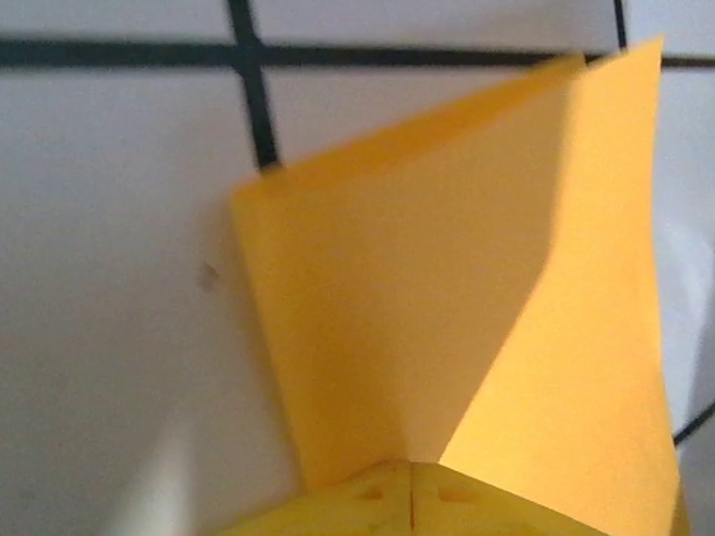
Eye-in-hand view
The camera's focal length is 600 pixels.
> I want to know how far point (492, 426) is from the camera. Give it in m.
About 0.109 metres.
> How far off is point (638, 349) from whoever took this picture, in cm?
About 14.2 centimetres.
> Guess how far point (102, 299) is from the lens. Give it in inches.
About 2.8 inches.
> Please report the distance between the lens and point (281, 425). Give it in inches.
About 3.3 inches.
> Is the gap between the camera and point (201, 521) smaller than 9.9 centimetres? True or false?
True.
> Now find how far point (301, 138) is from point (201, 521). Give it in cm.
About 5.3 centimetres.
